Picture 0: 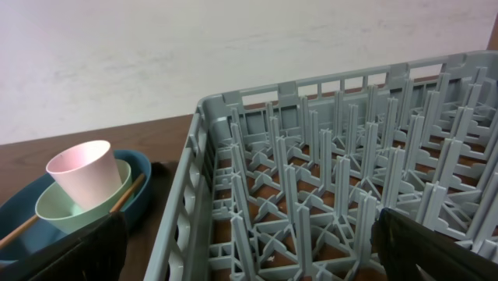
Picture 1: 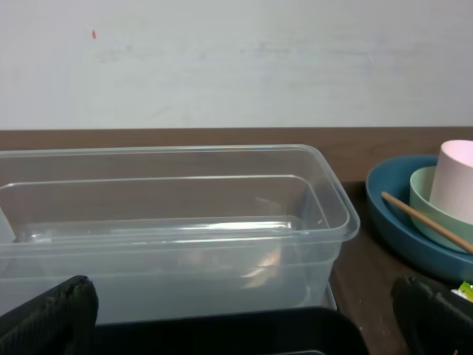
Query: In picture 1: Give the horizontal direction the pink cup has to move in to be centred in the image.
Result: left
